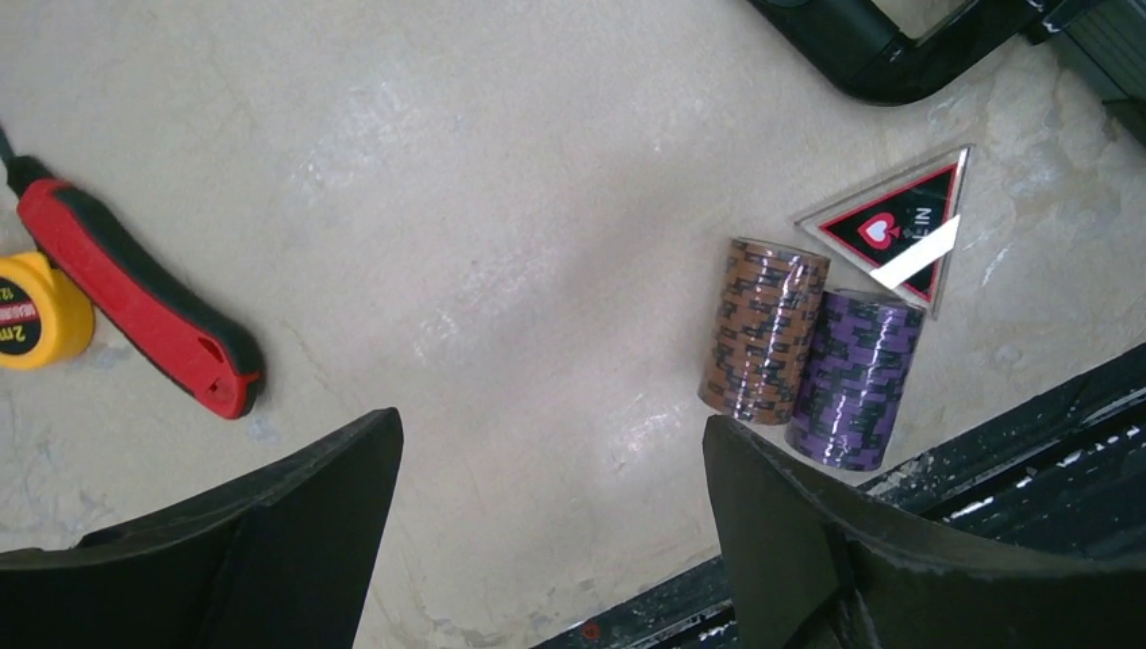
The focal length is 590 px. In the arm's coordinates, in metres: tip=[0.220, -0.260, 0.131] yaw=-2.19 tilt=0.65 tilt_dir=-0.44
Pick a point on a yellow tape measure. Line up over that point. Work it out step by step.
Yellow tape measure: at (45, 307)
Going straight down, the gripper lands at: (599, 326)
Gap right in the image ≈ -0.265 m
Gap up in the image ≈ 0.004 m
Image right, in the arm's axes = (cos(yaw), sin(yaw)) = (cos(-2.19), sin(-2.19)) = (-0.580, -0.814)
Image up, in the arm's axes = (-sin(yaw), cos(yaw)) = (0.814, -0.580)
Move = gap right × image right + gap up × image up = -0.265 × (-0.580, -0.814) + 0.004 × (0.814, -0.580) = (0.157, 0.213) m
Goal = tip + move = (0.220, -0.260) + (0.157, 0.213) = (0.377, -0.047) m
Length of the move = √(0.157² + 0.213²) = 0.265 m
Lined up before the move (within 0.02 m)? 0.265 ≥ 0.02, so no
